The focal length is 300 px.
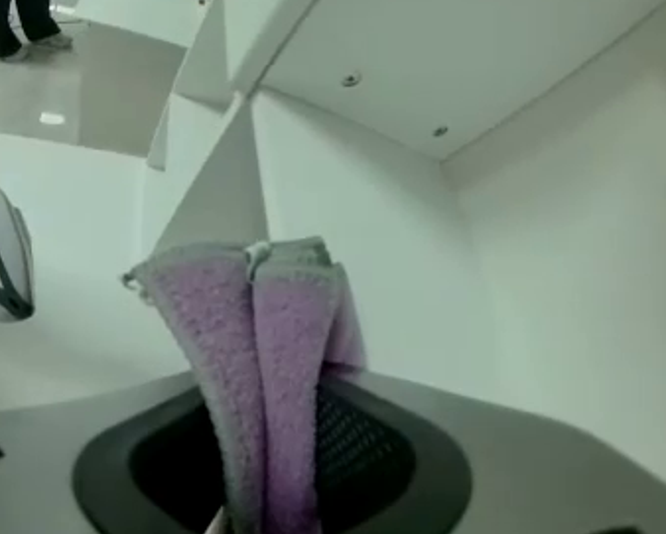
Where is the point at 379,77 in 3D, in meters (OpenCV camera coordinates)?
(0.039, -0.136, 0.193)

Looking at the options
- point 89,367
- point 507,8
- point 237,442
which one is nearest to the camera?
point 237,442

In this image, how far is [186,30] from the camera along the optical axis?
821 mm

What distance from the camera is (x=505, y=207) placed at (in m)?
0.291

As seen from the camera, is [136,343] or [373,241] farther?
[136,343]

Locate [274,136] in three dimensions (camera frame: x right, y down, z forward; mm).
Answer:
(-34, -79, 166)

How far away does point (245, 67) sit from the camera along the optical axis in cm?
15.8

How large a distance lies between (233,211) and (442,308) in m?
0.259

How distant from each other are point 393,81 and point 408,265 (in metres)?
0.139

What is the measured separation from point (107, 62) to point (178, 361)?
3.613 ft

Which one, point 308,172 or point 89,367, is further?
point 89,367

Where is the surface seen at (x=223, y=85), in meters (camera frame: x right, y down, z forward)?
(-0.184, -0.316, 0.433)

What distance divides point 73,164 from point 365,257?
66.5 centimetres

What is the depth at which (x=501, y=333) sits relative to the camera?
0.299m

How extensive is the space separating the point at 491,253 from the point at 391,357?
19.4 cm

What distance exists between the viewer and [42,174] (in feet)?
1.348

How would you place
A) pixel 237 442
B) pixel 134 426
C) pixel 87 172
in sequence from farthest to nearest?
pixel 87 172, pixel 237 442, pixel 134 426

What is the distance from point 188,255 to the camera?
85 millimetres

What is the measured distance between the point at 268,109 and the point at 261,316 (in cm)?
14.3

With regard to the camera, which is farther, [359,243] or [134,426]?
[359,243]

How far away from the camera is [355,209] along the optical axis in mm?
198

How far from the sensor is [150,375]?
1.612ft

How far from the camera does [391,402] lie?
84 mm
